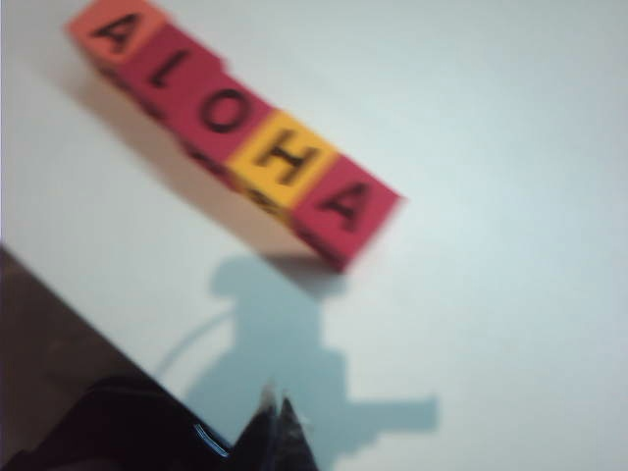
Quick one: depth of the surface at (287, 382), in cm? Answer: 28.4 cm
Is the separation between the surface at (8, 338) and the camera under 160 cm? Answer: yes
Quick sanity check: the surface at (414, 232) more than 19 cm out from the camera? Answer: yes
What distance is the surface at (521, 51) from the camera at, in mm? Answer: 339 mm
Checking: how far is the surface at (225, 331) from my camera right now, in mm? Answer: 289 mm
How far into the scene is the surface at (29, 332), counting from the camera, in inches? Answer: 40.2 in
